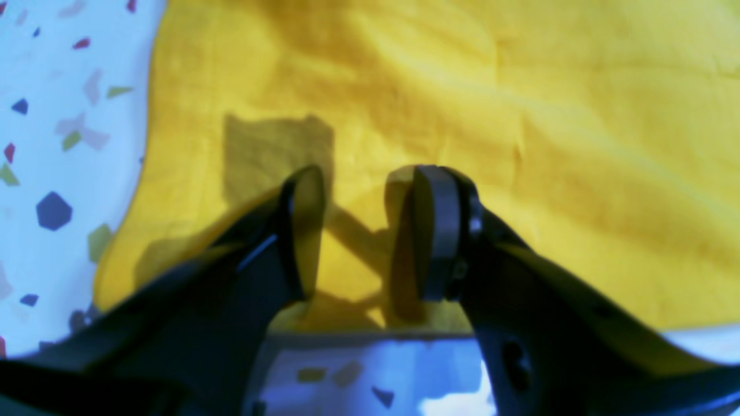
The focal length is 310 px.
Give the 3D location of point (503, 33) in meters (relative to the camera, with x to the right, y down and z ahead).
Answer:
(0.053, -0.074, 0.129)

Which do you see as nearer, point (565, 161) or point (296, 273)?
point (296, 273)

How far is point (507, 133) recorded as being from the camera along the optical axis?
120 mm

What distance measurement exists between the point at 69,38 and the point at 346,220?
0.429ft

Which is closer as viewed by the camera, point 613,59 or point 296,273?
point 296,273

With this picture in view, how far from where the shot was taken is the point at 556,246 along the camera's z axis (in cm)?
11.5

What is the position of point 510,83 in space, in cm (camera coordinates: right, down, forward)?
(5.6, -5.4, 13.1)

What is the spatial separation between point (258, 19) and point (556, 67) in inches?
4.86

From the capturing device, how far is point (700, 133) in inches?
4.91

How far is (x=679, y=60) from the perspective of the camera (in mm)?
127

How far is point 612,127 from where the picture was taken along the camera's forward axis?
0.420 ft

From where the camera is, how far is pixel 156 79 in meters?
0.122

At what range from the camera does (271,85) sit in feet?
0.389

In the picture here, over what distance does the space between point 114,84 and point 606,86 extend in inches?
7.75

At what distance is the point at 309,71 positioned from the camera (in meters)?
0.120

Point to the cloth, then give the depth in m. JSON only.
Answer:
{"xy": [521, 116], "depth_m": 0.123}

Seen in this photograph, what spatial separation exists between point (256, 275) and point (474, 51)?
0.120 metres
